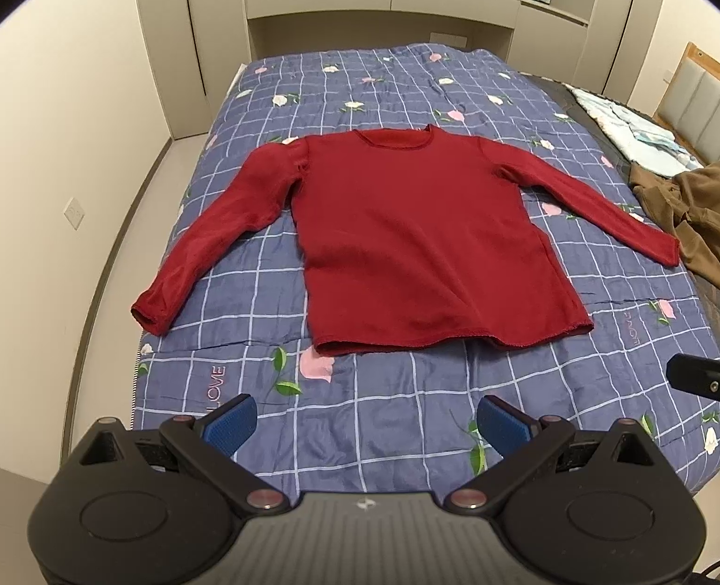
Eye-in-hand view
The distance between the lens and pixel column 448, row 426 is 34 centimeters.
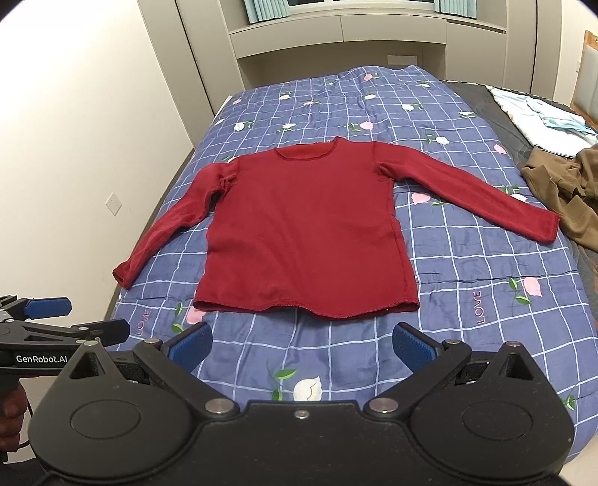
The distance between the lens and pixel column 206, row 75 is 150 centimeters.
